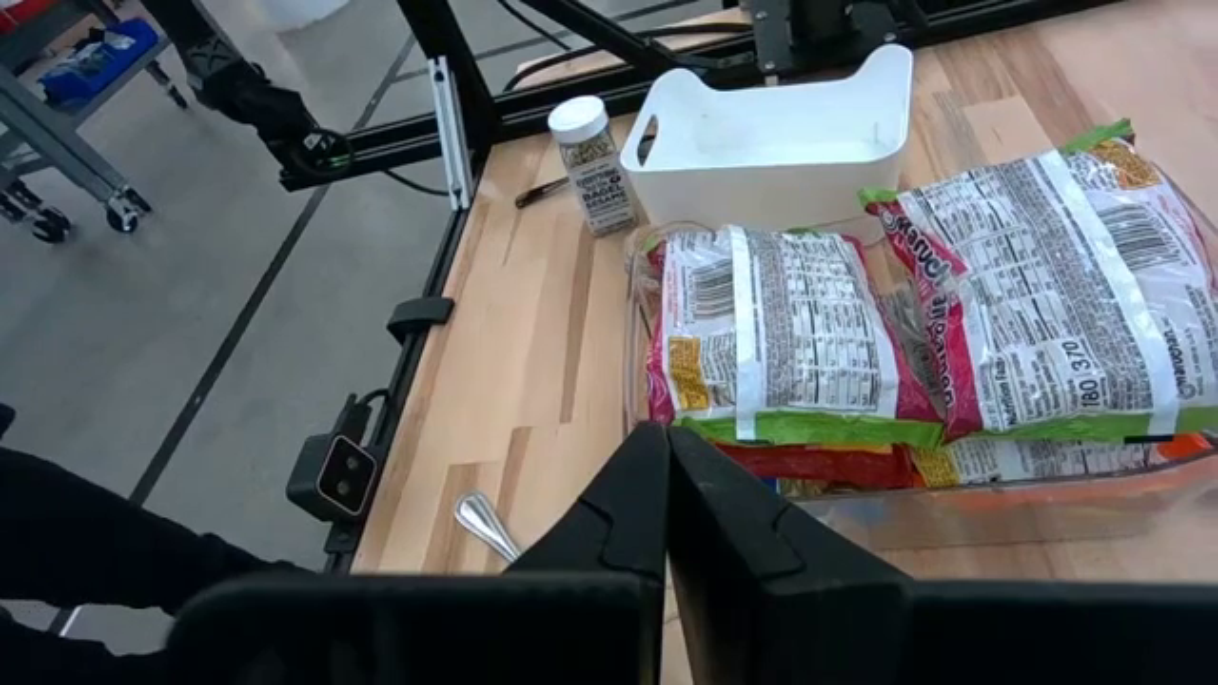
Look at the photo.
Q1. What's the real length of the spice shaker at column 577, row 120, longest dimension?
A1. 11.0 cm

